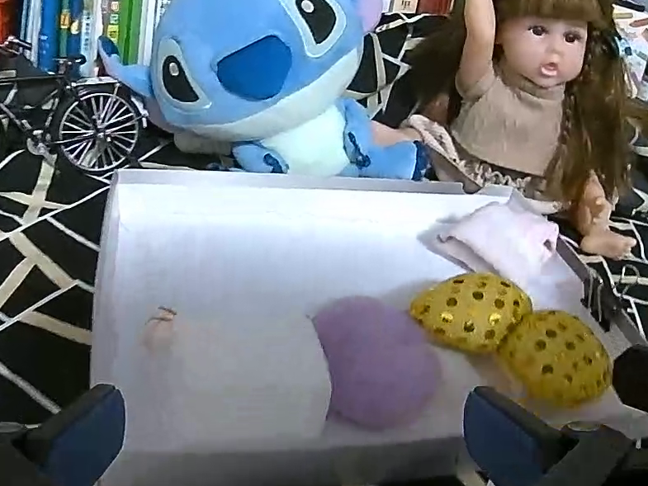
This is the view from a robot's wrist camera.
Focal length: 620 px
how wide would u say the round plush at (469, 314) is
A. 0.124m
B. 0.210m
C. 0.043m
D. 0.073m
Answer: C
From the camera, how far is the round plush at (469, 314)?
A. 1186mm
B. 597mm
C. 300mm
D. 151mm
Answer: C
